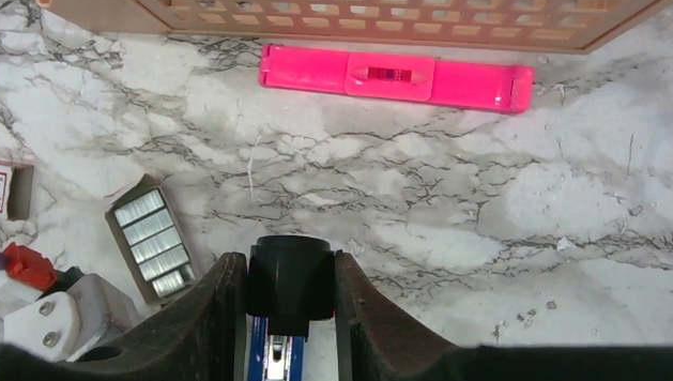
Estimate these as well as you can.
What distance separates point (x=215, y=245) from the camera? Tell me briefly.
Approximately 29.7 cm.

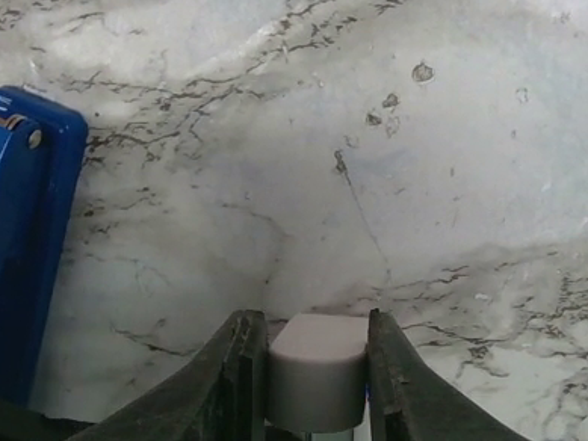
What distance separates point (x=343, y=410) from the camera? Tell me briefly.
Approximately 13.5 cm.

